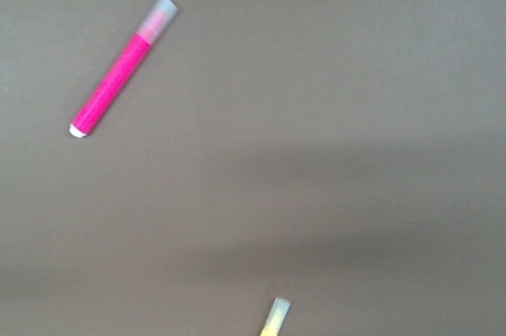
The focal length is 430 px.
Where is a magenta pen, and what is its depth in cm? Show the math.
Location: (163, 11)
Endpoints: (75, 136), (171, 1)
Apparent size = sqrt((171 - 75)^2 + (136 - 1)^2) = 166 px
Real size: about 13.6 cm
Distance = focal length * real size / apparent size = 430 * 13.6 / 166 = 35.2 cm
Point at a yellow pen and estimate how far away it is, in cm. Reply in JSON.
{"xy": [281, 305], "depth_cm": 42.5}
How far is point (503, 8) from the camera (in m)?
0.35
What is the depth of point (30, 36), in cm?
34.9
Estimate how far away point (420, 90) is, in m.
0.37
